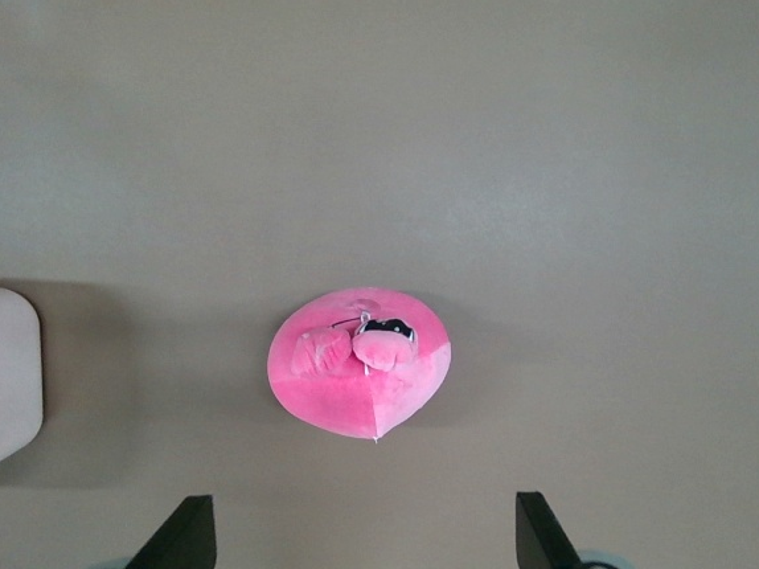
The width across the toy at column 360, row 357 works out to 17.2 centimetres.
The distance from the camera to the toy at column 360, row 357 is 44.0 centimetres.
